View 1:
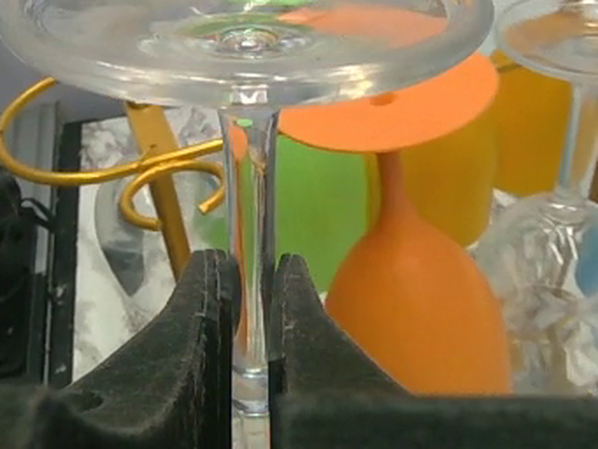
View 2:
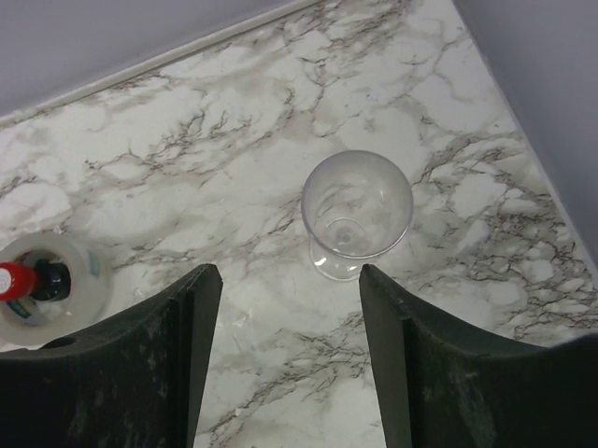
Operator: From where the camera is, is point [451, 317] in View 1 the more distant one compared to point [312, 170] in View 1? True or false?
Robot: false
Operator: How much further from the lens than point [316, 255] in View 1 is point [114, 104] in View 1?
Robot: around 45.7 cm
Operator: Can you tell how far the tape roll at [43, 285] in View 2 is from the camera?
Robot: around 36.2 cm
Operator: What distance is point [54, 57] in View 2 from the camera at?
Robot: around 39.3 cm
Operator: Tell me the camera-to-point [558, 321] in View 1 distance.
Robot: around 30.3 cm
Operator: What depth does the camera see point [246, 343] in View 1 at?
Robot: around 12.2 cm
